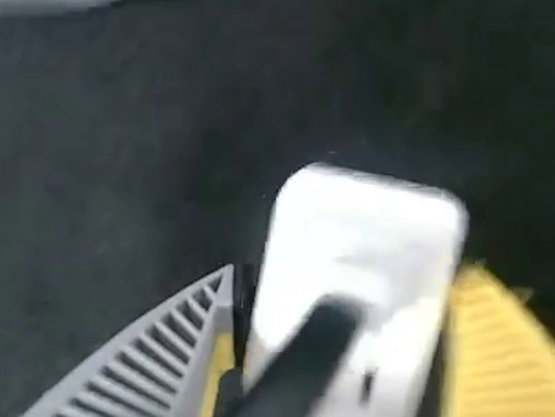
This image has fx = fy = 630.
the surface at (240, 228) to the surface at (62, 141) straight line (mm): 39
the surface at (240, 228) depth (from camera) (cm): 12.3
